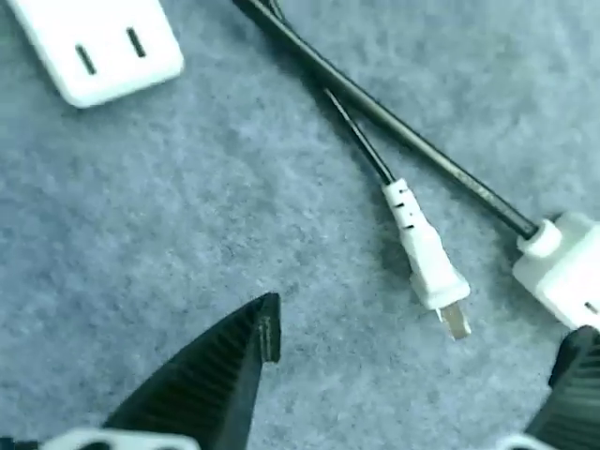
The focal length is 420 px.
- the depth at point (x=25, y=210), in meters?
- The camera is 0.126 m from point (x=25, y=210).
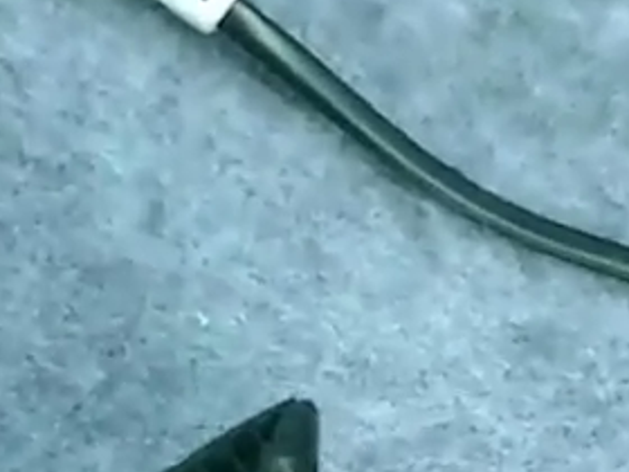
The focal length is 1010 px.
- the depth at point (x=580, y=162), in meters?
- The camera is 0.136 m from point (x=580, y=162).
